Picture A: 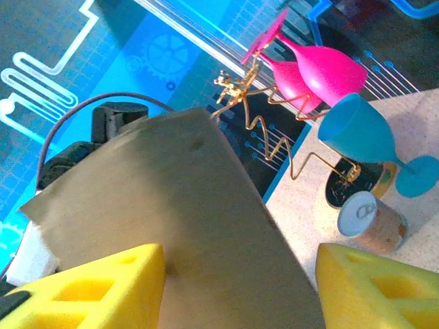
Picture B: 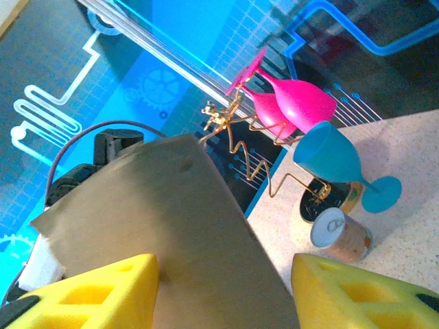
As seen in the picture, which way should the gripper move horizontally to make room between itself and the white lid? Left
